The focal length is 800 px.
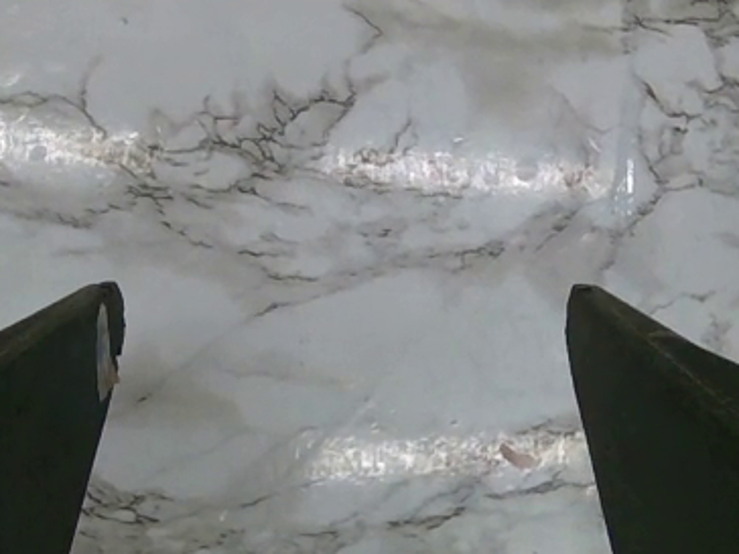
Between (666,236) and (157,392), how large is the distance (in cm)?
21.4

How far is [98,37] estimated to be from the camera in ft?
0.873

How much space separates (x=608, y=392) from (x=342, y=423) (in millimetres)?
181

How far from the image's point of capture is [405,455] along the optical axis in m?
0.304

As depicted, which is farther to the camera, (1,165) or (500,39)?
(500,39)

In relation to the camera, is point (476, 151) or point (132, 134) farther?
point (476, 151)

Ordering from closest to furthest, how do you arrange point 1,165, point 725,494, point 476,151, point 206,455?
1. point 725,494
2. point 1,165
3. point 206,455
4. point 476,151

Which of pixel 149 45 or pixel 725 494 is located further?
pixel 149 45

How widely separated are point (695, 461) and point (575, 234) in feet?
0.780

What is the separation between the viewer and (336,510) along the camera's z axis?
0.297m

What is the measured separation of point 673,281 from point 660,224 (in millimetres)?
25

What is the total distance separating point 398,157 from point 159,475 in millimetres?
142

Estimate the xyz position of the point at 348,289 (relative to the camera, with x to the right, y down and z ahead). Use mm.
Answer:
(-8, 4, 295)

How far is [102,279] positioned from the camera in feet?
0.887

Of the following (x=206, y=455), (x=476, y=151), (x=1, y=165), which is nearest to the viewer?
(x=1, y=165)

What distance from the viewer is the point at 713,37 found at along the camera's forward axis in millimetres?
339

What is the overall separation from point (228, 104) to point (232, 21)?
0.099 feet

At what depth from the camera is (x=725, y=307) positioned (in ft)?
1.131

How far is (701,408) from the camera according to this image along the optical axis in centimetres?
9.0

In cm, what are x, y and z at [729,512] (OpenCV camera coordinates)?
(3.7, 2.4, 8.4)

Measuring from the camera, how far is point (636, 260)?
331 mm

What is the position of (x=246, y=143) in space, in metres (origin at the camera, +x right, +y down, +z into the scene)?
(-0.044, -0.048, 0.282)

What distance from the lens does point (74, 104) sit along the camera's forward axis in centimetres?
26.5
